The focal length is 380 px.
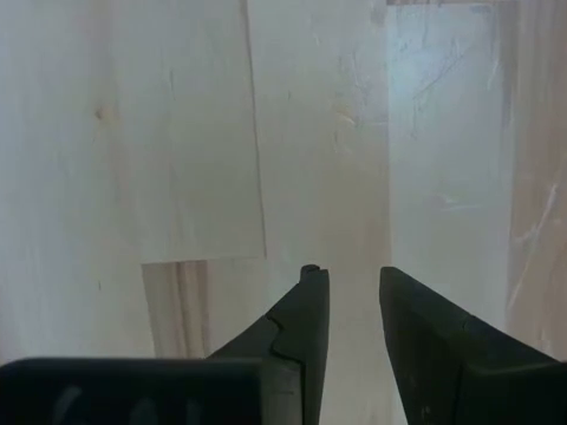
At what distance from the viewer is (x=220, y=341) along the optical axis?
142mm

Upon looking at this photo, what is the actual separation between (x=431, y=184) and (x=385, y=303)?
0.052m

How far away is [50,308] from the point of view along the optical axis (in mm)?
142

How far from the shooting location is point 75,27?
12.3cm

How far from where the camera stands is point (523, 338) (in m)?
0.138

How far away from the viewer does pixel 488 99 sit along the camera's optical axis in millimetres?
122

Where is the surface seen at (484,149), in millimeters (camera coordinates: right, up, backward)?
(69, 22, -125)

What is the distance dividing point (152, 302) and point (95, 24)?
0.092m

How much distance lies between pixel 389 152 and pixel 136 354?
11.5cm

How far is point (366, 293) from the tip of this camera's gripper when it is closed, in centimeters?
3.2

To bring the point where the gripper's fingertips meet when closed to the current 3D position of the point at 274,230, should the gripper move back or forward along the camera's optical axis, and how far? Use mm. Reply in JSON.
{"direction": "forward", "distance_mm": 26}

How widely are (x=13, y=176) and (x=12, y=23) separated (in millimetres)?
47

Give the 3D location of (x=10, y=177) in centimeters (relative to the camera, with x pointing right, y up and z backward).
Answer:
(-8.9, 1.1, -13.3)

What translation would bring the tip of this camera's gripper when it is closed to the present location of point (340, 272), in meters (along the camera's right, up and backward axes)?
(0.000, -0.002, -0.028)

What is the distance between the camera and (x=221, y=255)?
136 millimetres

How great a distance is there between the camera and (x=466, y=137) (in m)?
0.125

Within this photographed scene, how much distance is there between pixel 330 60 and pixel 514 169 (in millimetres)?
73

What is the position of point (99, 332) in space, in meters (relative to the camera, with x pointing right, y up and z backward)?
(-0.065, -0.043, -0.143)

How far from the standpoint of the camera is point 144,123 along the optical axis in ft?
0.420

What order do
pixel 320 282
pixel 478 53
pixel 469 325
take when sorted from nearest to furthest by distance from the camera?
pixel 469 325
pixel 320 282
pixel 478 53

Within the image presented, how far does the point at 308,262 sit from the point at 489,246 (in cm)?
6.5

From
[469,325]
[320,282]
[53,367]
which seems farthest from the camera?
[320,282]

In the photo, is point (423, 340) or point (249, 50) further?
point (249, 50)

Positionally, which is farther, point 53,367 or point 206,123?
point 206,123

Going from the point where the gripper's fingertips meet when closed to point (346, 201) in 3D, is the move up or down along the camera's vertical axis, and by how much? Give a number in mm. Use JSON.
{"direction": "up", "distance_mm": 23}

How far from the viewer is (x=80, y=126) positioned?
0.129 m
